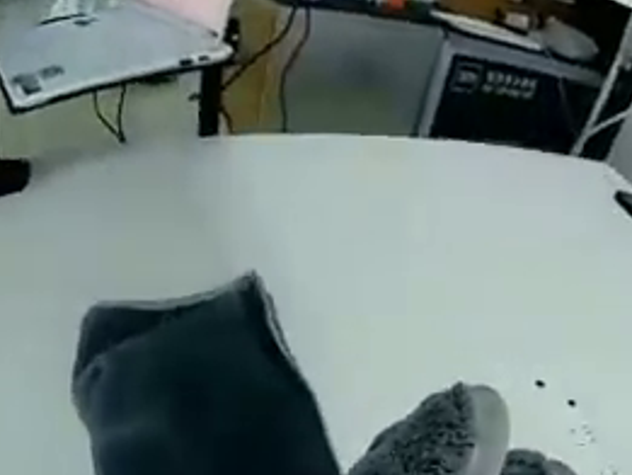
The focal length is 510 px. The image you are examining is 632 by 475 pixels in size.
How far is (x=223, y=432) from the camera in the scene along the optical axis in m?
0.284

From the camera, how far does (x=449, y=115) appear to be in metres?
2.193

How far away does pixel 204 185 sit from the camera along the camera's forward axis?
1.886 ft

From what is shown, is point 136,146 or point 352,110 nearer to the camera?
point 136,146

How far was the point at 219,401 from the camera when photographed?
11.90 inches

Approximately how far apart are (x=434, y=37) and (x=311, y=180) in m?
1.625

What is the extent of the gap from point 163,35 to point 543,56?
202.6cm

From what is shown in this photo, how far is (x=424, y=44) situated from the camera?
1981mm

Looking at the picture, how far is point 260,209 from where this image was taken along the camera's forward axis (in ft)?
1.794

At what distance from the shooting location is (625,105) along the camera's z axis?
2.259 metres

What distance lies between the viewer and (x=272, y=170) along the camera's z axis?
625mm

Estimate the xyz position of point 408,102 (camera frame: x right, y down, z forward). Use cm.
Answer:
(37.9, -59.4, 213.4)

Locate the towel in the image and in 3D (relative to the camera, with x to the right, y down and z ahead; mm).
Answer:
(199, 435), at (-71, 114, 280)

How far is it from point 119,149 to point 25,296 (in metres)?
0.288

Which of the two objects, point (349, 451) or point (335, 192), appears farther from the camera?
point (335, 192)

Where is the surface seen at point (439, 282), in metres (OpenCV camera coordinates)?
(0.120, 0.042, 0.487)

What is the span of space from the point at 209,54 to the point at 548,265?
46.9 cm

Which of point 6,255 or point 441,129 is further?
point 441,129
